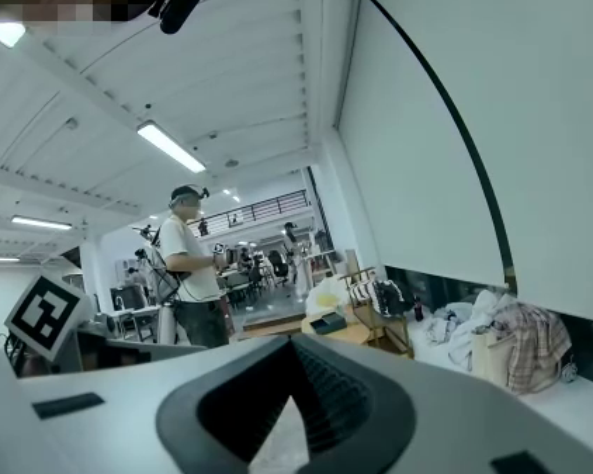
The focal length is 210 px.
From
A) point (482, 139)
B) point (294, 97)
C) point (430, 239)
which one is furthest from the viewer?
point (294, 97)

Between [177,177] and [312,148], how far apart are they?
7.914ft

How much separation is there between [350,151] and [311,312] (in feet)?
7.325

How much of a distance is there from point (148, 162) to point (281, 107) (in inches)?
81.47

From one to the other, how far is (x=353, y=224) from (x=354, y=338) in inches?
55.82

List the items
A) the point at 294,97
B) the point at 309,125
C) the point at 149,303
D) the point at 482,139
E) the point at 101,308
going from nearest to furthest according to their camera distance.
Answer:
1. the point at 482,139
2. the point at 294,97
3. the point at 309,125
4. the point at 101,308
5. the point at 149,303

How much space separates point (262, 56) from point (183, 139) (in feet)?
4.970

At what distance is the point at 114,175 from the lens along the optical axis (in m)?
2.541

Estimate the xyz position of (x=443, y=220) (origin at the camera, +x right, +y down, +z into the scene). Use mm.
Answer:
(834, -92, 1069)

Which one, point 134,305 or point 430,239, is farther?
point 134,305

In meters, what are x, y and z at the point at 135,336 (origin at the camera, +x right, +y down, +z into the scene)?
(-3.543, 2.235, 3.779)

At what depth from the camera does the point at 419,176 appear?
118.9cm

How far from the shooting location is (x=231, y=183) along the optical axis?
3.737 m

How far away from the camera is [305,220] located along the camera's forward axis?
4483mm

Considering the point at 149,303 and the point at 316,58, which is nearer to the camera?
the point at 316,58

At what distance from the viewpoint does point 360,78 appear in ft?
4.812

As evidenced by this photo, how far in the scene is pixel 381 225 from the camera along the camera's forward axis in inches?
82.87

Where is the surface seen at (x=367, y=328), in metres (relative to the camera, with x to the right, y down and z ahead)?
(0.544, 0.702, 1.520)

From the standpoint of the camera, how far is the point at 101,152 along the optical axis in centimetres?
199.2

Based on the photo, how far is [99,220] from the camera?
3.439 m

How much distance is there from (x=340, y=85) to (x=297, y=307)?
3287 millimetres

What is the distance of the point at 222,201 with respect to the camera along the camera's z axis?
15.115ft

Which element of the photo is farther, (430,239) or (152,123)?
(152,123)
